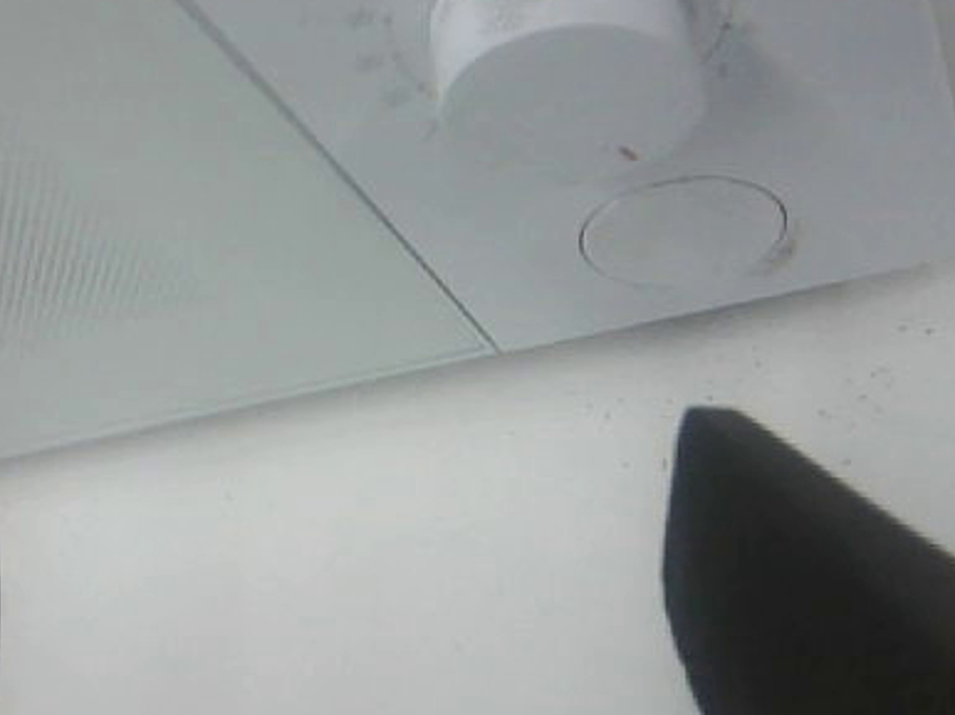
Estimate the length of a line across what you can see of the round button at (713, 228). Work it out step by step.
True size ≈ 3.5 cm
Edges: (583, 250), (788, 216)
Size in the image = √((788 - 583)² + (250 - 216)²) = 208 px
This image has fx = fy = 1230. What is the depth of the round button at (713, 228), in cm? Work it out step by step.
Depth = focal length · true size / size in the image = 1230 · 3.5 / 208 = 20.7 cm
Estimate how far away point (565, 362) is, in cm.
27.5
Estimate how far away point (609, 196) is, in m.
0.209
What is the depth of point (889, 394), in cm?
23.8
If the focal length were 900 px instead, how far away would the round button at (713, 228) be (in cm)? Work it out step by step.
Depth = focal length · true size / size in the image = 900 · 3.5 / 208 = 15.1 cm
